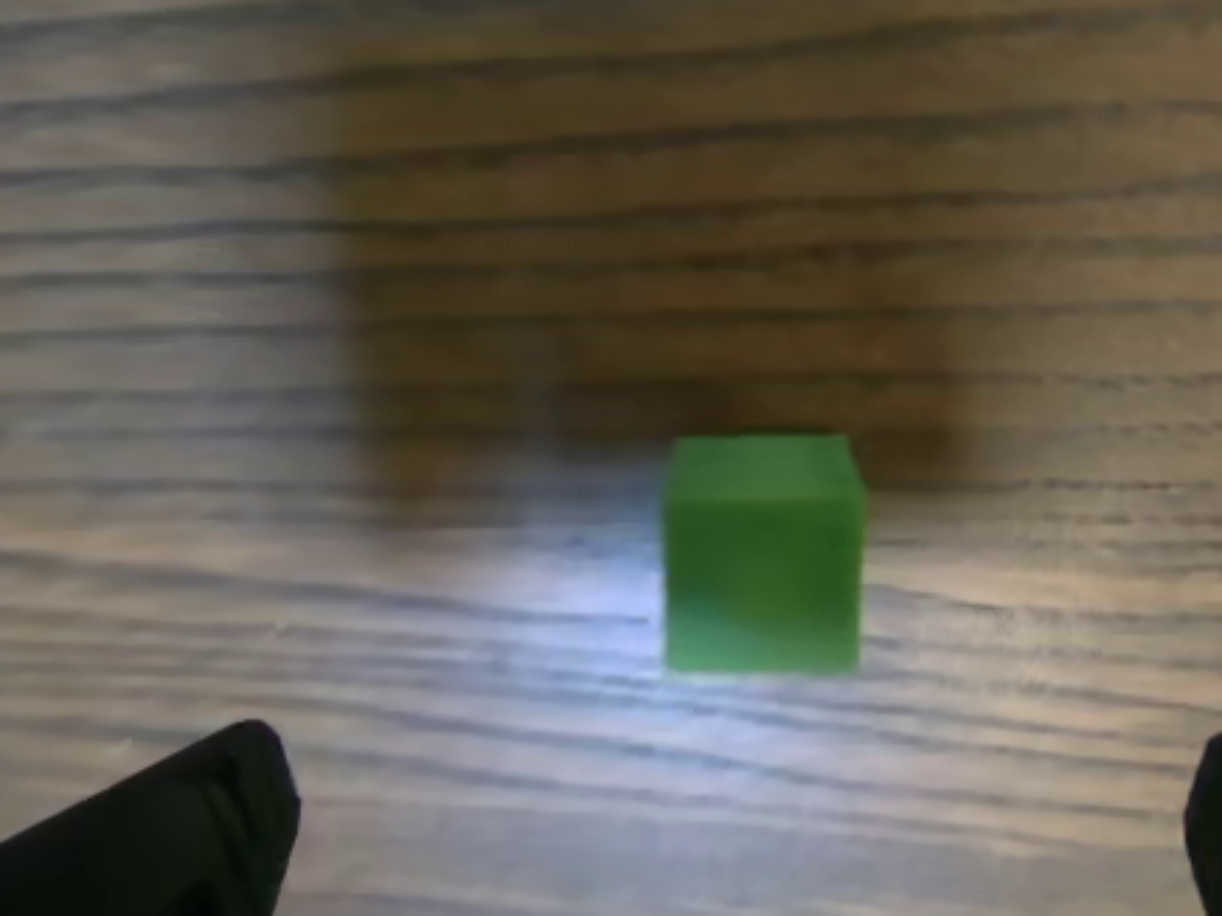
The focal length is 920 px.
Question: teleop here, will the green cube fit between the pads at 5 centimetres open? True or false?
Answer: True

Question: How far away from the viewer does the green cube sit?
Answer: About 12 centimetres

